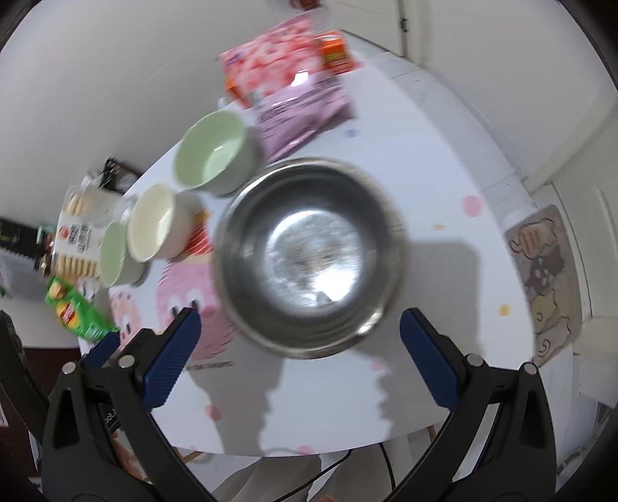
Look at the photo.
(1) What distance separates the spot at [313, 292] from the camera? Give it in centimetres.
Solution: 24.2
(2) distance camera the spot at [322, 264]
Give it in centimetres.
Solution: 24.5
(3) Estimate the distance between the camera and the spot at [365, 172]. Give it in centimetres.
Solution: 24.8
